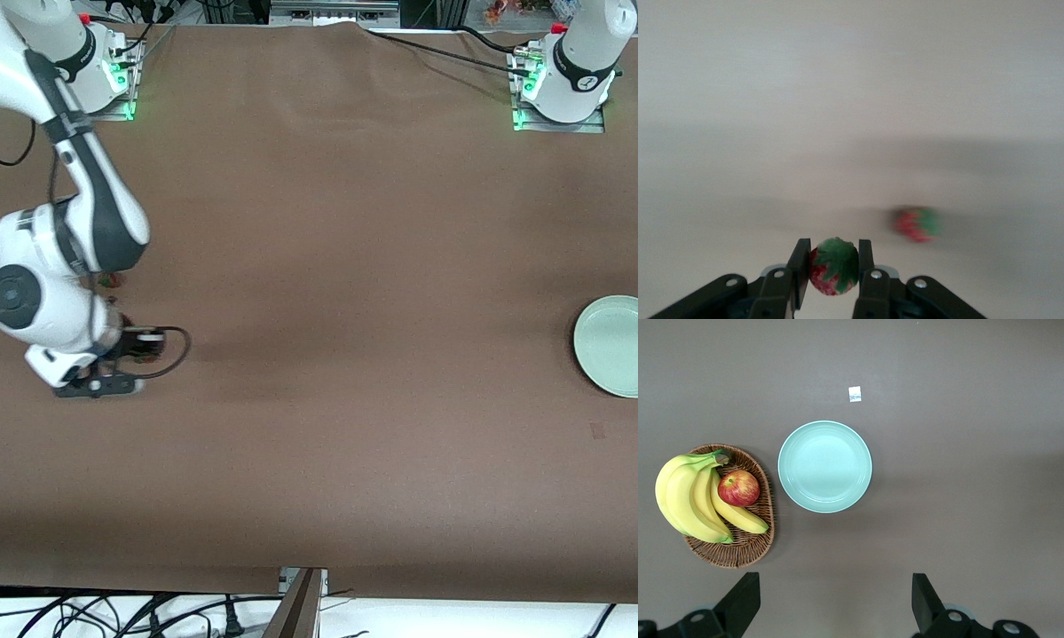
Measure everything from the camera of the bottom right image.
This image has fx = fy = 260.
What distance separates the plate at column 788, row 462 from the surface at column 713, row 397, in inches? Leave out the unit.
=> 8.1
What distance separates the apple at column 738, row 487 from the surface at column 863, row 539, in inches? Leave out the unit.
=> 11.6
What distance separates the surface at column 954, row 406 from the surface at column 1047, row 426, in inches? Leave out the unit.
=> 8.3
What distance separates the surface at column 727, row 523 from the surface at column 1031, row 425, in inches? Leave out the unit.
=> 27.7
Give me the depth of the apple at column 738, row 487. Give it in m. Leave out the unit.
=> 0.500
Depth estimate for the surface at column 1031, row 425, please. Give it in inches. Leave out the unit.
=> 21.8
